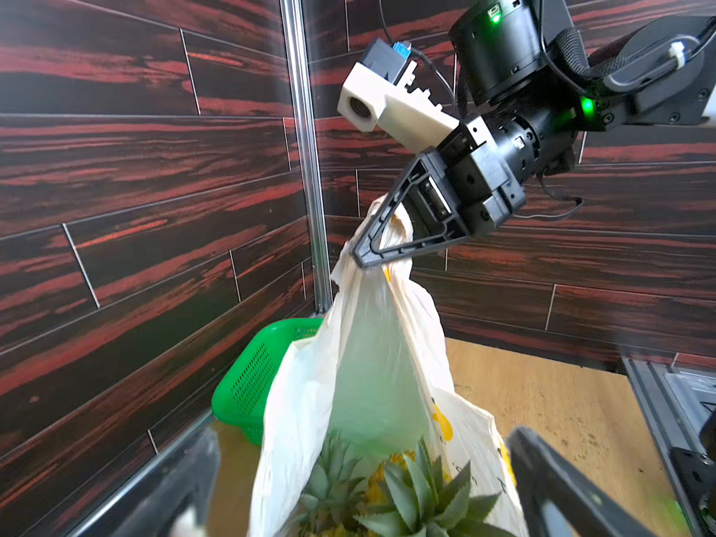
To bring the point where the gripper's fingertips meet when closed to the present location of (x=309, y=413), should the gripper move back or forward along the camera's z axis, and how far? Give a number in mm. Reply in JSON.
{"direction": "forward", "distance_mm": 155}

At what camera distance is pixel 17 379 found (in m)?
0.339

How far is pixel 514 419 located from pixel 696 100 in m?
0.471

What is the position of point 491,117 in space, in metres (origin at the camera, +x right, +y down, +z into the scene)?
(0.095, -0.102, 0.218)

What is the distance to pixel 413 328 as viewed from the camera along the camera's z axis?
22.8 centimetres

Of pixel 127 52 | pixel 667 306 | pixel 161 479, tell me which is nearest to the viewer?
pixel 161 479

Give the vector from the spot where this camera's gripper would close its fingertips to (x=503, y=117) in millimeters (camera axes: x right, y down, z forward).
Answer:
(102, -151, 118)

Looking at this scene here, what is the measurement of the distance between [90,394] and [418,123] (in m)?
0.516

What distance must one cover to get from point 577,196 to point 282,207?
0.609m

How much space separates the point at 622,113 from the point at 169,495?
0.302 meters

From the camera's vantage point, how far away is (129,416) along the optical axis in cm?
45.6

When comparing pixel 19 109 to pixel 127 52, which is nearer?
pixel 19 109

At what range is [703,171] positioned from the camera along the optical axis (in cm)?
47.7

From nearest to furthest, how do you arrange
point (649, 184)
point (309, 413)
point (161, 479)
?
1. point (161, 479)
2. point (309, 413)
3. point (649, 184)

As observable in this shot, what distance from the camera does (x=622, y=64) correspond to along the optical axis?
0.195m

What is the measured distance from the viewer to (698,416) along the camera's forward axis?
1.589 feet

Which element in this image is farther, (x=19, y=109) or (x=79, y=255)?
(x=79, y=255)

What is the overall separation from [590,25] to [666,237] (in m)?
0.354

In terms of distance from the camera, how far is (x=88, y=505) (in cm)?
42.0

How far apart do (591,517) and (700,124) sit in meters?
0.268

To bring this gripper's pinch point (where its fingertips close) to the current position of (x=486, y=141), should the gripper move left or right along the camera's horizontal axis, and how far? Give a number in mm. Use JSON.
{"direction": "right", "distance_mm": 80}

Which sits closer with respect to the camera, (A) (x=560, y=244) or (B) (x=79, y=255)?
(B) (x=79, y=255)

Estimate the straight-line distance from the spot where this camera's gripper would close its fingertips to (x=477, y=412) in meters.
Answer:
0.152

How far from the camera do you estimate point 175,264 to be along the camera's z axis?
49.5 cm

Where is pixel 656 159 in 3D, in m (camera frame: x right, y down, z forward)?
(0.489, -0.167, 0.496)

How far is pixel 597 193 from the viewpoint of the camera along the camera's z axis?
1.783 ft

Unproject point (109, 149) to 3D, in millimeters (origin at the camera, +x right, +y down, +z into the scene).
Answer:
(-327, -147, 397)
